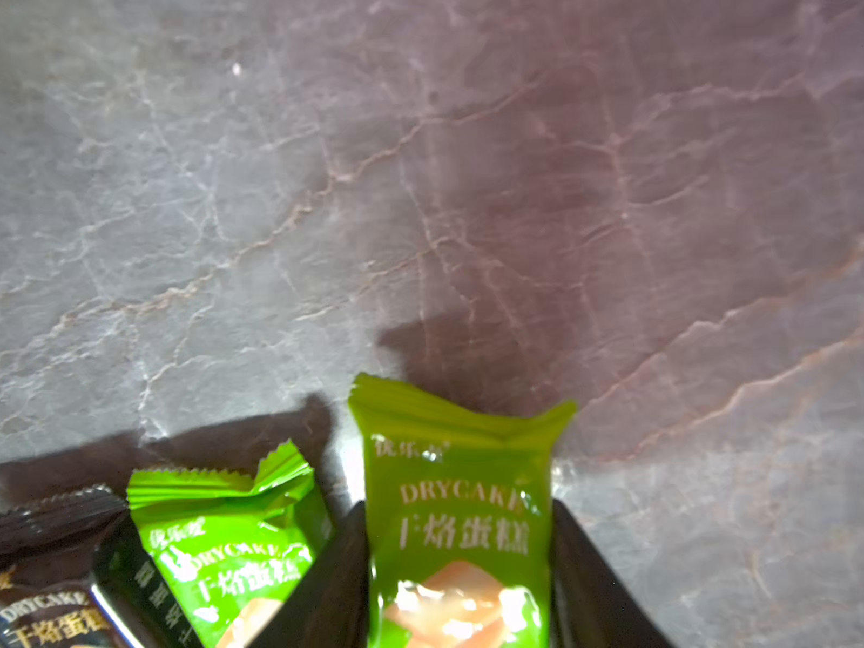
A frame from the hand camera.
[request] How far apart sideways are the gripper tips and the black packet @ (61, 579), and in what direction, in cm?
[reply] left: 10.5 centimeters
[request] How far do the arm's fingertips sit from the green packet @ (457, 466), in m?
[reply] 0.025 meters
